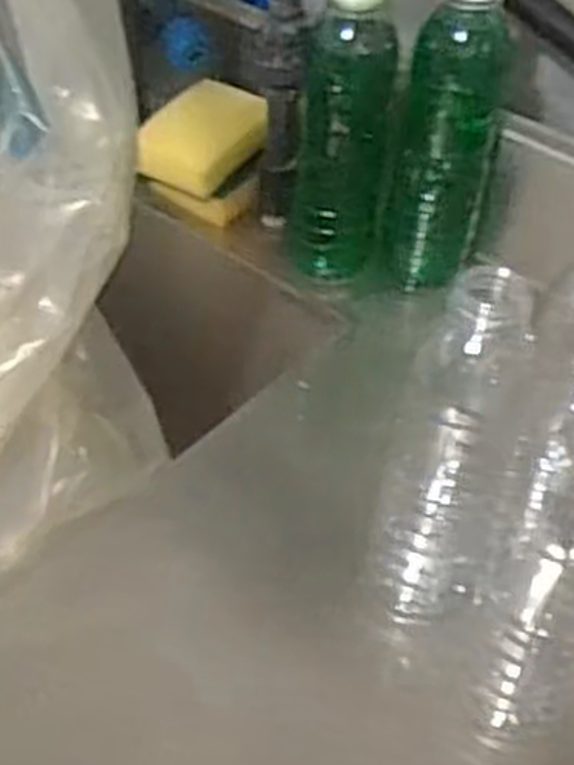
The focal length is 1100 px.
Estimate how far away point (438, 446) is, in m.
0.514
